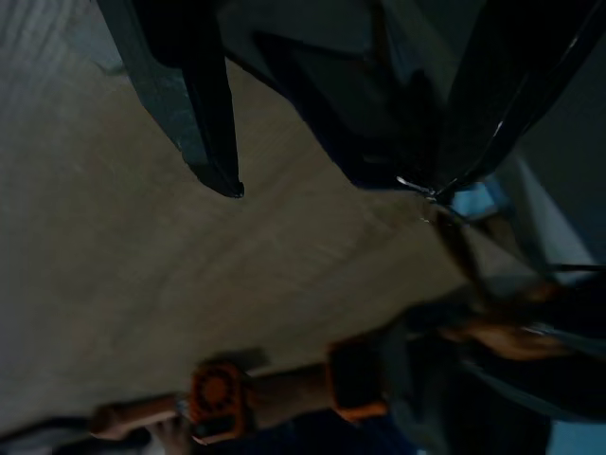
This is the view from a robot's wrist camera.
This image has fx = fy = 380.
Operator: What's nearer the camera in this picture, the surface at (x=73, y=25) or the surface at (x=233, y=266)? Answer in a sentence.
Robot: Pretty sure it's the surface at (x=73, y=25).
Operator: Distance from camera: which is greater, the surface at (x=405, y=367) or the surface at (x=270, y=284)? Answer in a sentence.
Robot: The surface at (x=405, y=367), it's more distant.
Operator: Estimate depth: the surface at (x=59, y=264). Tell me briefly.
Robot: Somewhere near 241 mm.
Operator: What's the range from the camera to the surface at (x=17, y=327)? Tell me briefly.
Robot: 300 mm or so.
